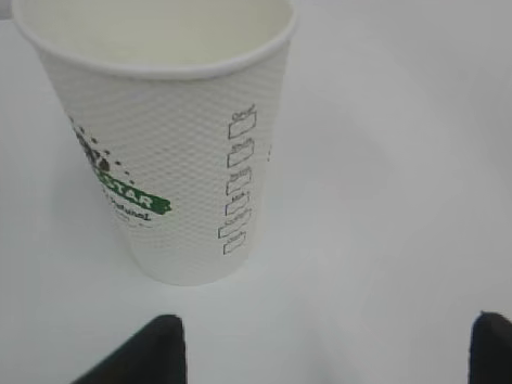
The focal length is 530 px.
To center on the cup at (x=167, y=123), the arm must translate left.
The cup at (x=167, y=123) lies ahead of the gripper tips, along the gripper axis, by 0.061 m.
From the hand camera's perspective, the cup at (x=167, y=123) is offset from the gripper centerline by 0.040 m up.
